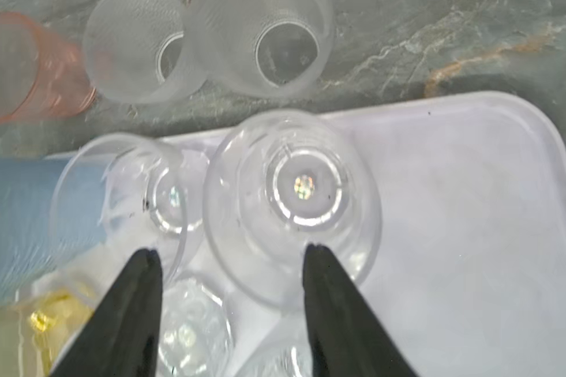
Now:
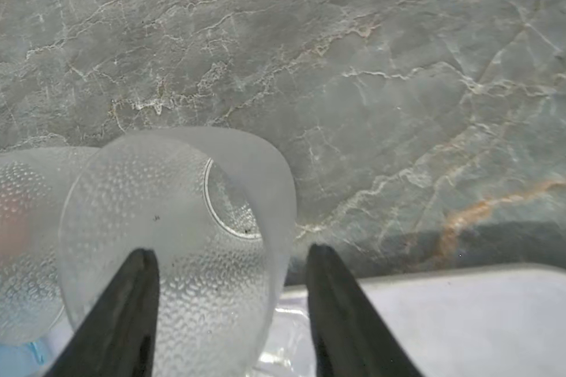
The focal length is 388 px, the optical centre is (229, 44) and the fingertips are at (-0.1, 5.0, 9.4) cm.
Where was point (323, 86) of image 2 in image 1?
out of view
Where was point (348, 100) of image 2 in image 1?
out of view
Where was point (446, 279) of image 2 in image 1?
[427, 107]
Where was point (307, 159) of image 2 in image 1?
[334, 36]
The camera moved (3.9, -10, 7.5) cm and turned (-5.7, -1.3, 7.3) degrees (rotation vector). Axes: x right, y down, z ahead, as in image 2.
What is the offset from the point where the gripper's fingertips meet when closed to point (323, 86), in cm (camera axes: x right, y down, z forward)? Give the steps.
Match in image 1: out of view, so can't triangulate
Depth ≈ 20.2 cm
Right of the camera ≈ 4.9 cm
Down from the camera ≈ 2.0 cm
From the fingertips = (right, down, depth) − fingertips = (4.9, 2.0, 20.2) − (-0.1, 5.0, 9.4) = (5.0, -3.0, 10.8) cm
If I closed now, would that point be between the fingertips? no
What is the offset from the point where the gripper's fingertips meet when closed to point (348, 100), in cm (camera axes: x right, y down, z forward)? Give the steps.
Match in image 1: out of view, so can't triangulate
Depth ≈ 19.8 cm
Right of the camera ≈ 6.1 cm
Down from the camera ≈ 2.7 cm
From the fingertips = (right, down, depth) − fingertips = (6.1, 2.7, 19.8) − (-0.1, 5.0, 9.4) = (6.2, -2.3, 10.4) cm
If I closed now, would that point be between the fingertips? no
